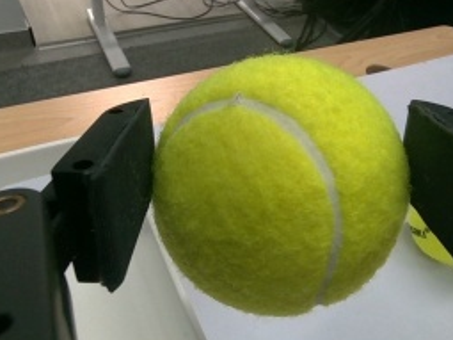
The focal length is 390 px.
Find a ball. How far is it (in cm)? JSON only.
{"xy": [269, 178], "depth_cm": 8.3}
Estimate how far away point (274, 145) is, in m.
0.083
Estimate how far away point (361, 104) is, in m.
0.094
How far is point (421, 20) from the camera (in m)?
1.547
